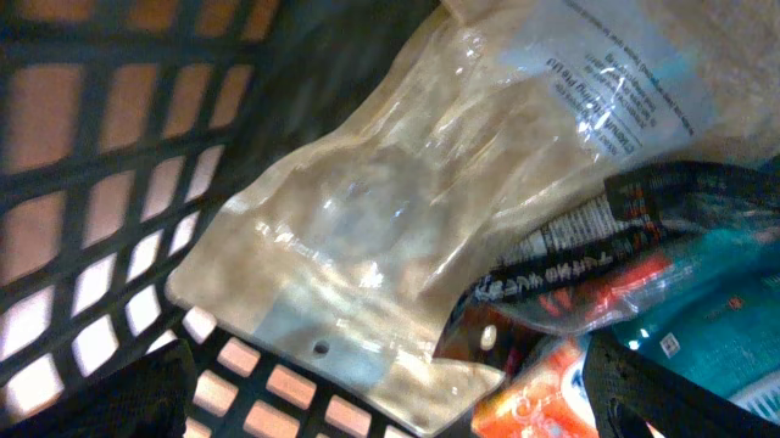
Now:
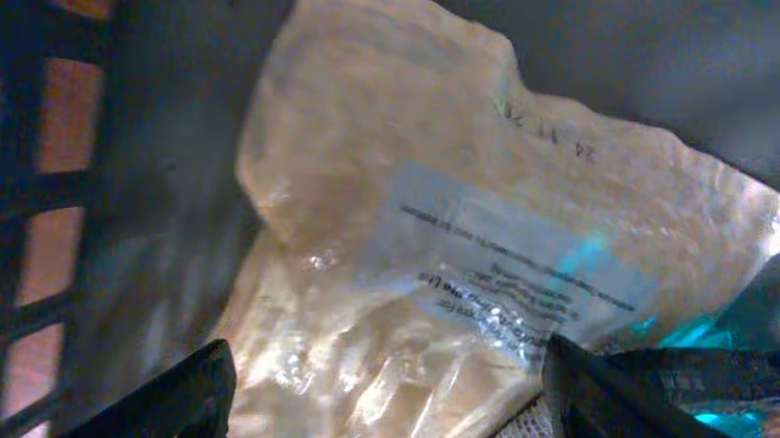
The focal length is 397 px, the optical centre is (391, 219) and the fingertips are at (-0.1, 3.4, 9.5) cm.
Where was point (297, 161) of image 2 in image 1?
out of view
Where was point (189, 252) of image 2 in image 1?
[344, 38]
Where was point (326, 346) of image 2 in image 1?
[451, 118]
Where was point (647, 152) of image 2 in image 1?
[749, 4]
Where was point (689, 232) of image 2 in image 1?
[757, 80]
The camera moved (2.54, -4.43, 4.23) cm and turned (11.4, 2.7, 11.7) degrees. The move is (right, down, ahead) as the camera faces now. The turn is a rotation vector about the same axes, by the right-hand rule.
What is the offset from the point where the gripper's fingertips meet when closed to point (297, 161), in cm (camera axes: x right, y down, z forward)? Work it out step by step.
In image 1: out of view, so can't triangulate
Estimated depth ≈ 11.4 cm
Right of the camera = (x − centre x) × depth ÷ focal length = (297 − 391) × 11.4 ÷ 397 = -2.7 cm
Down from the camera = (y − centre y) × depth ÷ focal length = (161 − 219) × 11.4 ÷ 397 = -1.7 cm
Offset = (right, down, depth) − fingertips = (-2.7, -1.7, 11.4) − (-0.1, 3.4, 9.5) = (-2.6, -5.1, 1.9) cm
Is that point where the fingertips would close? no
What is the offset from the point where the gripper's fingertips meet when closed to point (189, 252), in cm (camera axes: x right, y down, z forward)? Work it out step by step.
In image 1: (344, 38)
Lens distortion: small
Without the rotation = (344, 38) rotated by (-11.4, -2.7, -11.7) degrees = (302, 139)
Disparity in x = 302 − 189 = 113 px
Pixels from centre = 302 − 391 = -89 px
Depth = (focal length × move right − pixels from centre × move ahead) ÷ disparity = (397 × 2.54 − (-89) × 4.23) ÷ 113 = (1008.38 − (-376.47)) ÷ 113 = 1384.85 ÷ 113 = 12.3 cm
Right of the camera = (x − centre x) × depth ÷ focal length = (189 − 391) × 12.3 ÷ 397 = -6.3 cm
Down from the camera = (y − centre y) × depth ÷ focal length = (252 − 219) × 12.3 ÷ 397 = 1.0 cm
Offset = (right, down, depth) − fingertips = (-6.3, 1.0, 12.3) − (-0.1, 3.4, 9.5) = (-6.2, -2.4, 2.8) cm
Is that point where the fingertips would close? no
